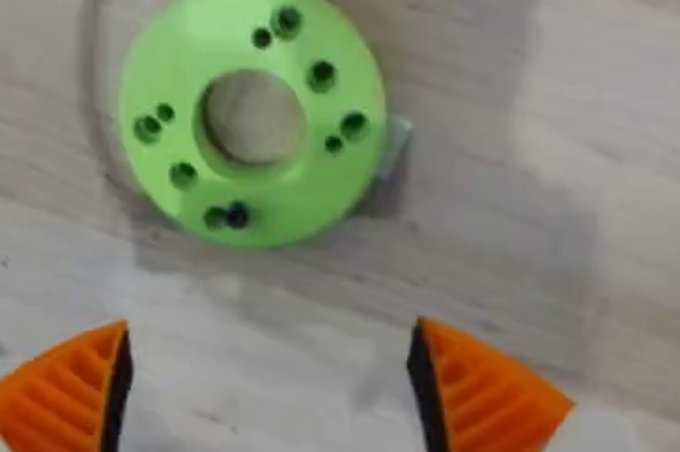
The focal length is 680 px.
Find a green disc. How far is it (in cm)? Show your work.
Position in the image: (232, 30)
Edge pixels: (120, 117), (385, 117)
Apparent size = 385 - 120 = 265 px
Physical size ~ 8.7 cm
Depth = focal length * physical size / apparent size = 680 * 8.7 / 265 = 22.3 cm
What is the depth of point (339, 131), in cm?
22.4
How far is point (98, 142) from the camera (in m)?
0.254
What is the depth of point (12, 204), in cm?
26.9
